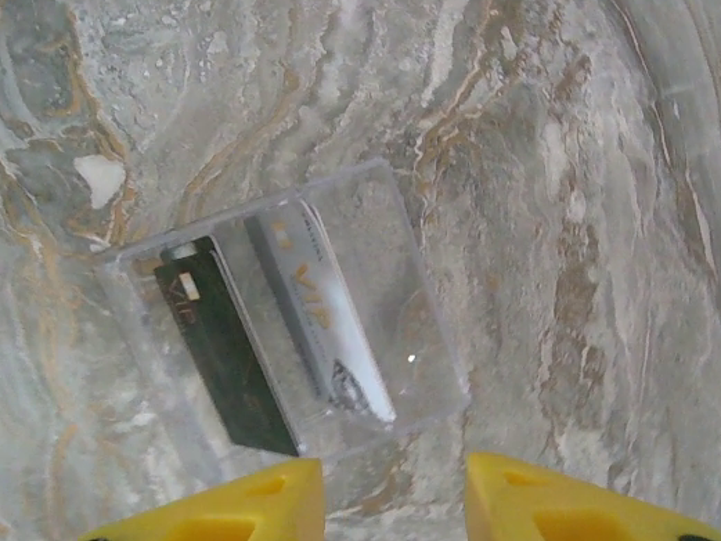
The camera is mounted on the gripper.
Less than 10 cm from the camera: is that where the silvery-white credit card at pixel <327, 317> is?
a: Yes b: No
Answer: b: No
Looking at this photo, what's the depth of the black credit card at pixel <222, 352>?
a: 10.4 cm b: 4.9 cm c: 21.7 cm
Answer: c: 21.7 cm
Compute the depth of point <226, 71> in camera coordinates.
a: 7.8 cm b: 23.9 cm c: 41.8 cm d: 13.7 cm
Answer: b: 23.9 cm
